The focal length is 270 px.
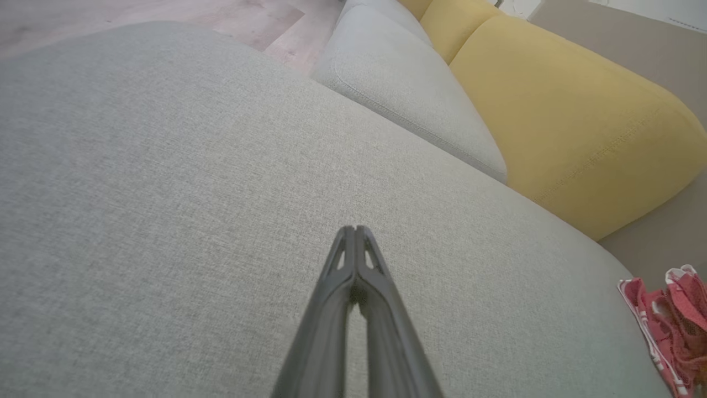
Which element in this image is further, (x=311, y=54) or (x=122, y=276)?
(x=311, y=54)

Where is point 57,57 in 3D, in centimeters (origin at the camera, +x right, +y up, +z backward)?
(-25.5, 13.2, -21.5)

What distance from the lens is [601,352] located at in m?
0.292

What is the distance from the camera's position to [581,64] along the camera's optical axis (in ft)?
2.348

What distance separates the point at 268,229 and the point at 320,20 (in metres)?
2.407

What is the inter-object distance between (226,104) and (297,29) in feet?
5.864

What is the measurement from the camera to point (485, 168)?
67.5 centimetres

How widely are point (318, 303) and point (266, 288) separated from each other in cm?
11.1

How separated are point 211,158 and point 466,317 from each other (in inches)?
9.64

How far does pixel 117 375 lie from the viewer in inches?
4.62

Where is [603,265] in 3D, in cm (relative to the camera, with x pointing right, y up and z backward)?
(46.4, -10.0, -48.4)

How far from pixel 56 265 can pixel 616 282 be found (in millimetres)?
700

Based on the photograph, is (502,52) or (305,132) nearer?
(305,132)

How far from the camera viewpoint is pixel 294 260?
0.187 metres

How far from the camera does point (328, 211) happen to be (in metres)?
0.228

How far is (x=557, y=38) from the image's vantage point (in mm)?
871

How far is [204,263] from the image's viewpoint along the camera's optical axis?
16.0cm

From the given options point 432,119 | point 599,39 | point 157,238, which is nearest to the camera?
point 157,238

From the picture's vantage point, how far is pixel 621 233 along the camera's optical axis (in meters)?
0.728

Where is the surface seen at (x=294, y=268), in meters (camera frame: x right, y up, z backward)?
(-0.040, -0.039, -0.183)

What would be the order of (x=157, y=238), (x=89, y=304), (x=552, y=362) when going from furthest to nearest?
(x=552, y=362) > (x=157, y=238) > (x=89, y=304)

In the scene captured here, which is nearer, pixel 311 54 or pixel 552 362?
pixel 552 362

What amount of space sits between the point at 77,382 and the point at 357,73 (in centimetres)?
63.0
